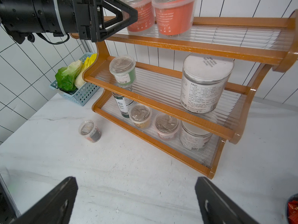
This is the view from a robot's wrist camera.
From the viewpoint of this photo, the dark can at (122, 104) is 17 in away.
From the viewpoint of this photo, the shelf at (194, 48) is 9 in away.
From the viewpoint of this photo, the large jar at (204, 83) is 9 in away.
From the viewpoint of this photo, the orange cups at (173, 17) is 8 in away.
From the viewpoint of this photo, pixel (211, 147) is 16 in away.
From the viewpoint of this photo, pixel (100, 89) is 26 in away.
